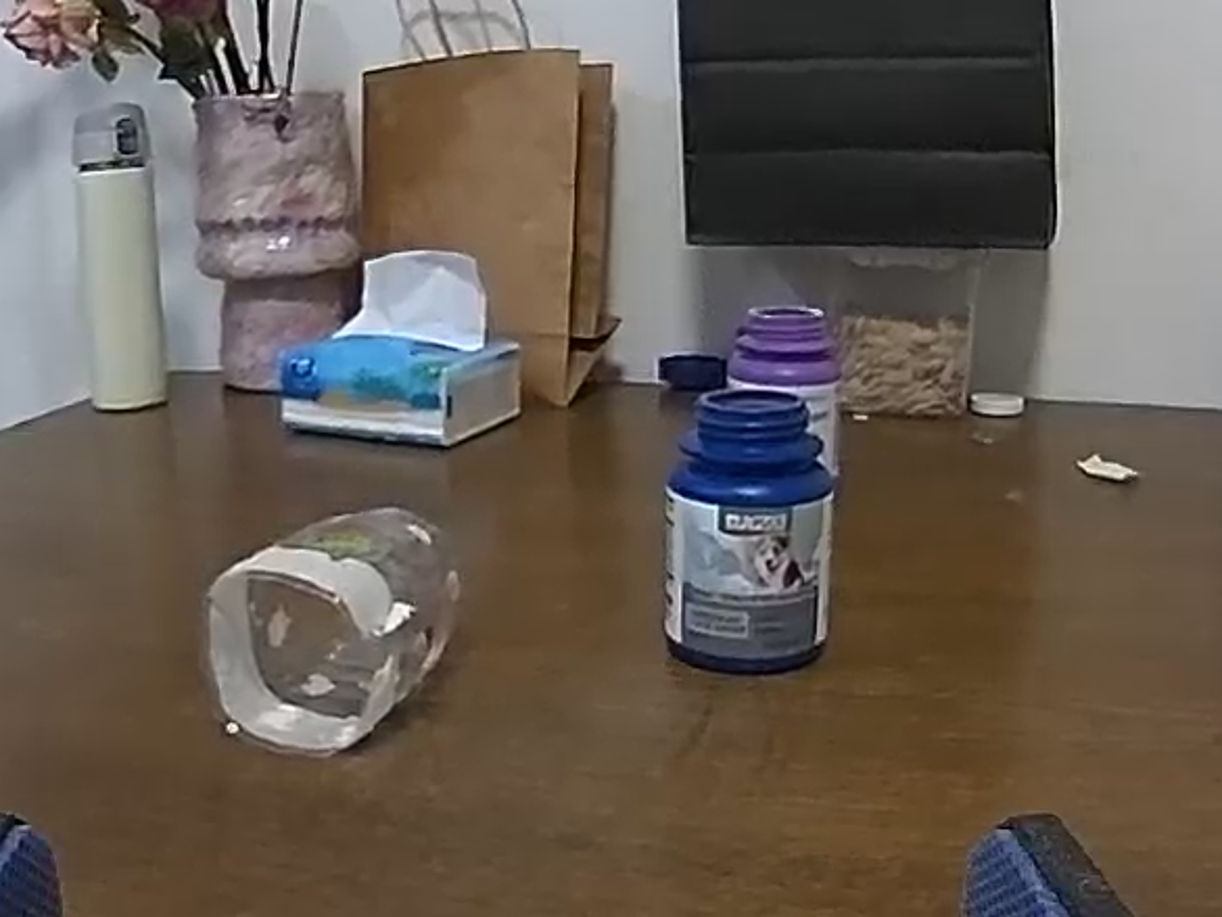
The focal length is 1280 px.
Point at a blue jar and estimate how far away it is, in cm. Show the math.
Position in the image: (746, 512)
Endpoints: (746, 673), (753, 391)
Span in pixels = sqrt((753 - 746)^2 + (673 - 391)^2) = 282 px
True span ≈ 10.4 cm
Depth = focal length * true span / span in pixels = 1280 * 10.4 / 282 = 47.2 cm
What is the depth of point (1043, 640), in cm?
48.5
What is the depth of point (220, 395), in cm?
99.8
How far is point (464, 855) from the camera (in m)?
0.356
